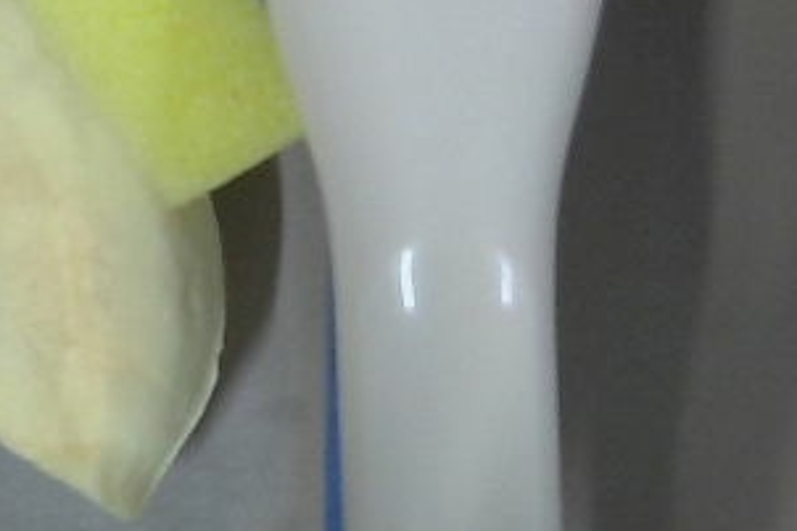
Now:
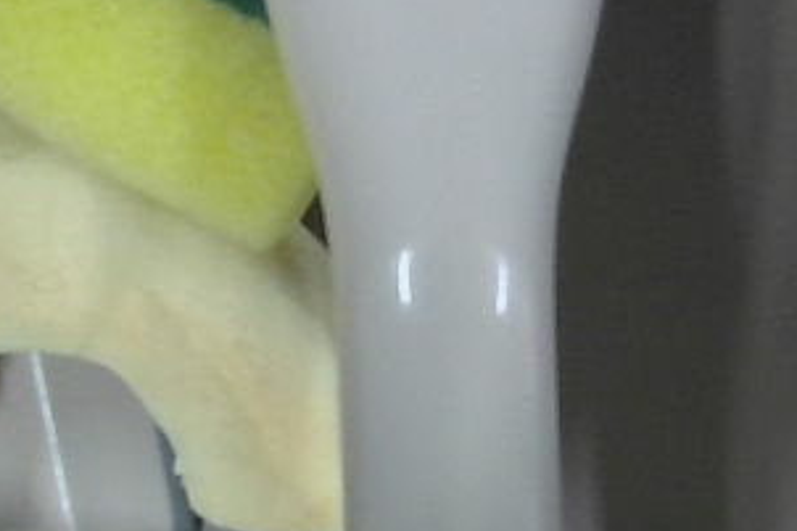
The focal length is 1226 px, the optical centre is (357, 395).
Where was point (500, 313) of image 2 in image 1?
moved
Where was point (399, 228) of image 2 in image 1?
moved
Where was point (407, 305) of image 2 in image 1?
moved
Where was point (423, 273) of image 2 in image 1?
moved
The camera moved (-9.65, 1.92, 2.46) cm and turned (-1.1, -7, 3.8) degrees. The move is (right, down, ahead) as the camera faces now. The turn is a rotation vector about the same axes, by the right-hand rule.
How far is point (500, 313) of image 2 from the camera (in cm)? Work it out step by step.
In image 1: it moved, so can't triangulate
Estimated depth ≈ 11.8 cm
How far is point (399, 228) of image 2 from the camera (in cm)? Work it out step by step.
In image 1: it moved, so can't triangulate
Estimated depth ≈ 11.7 cm
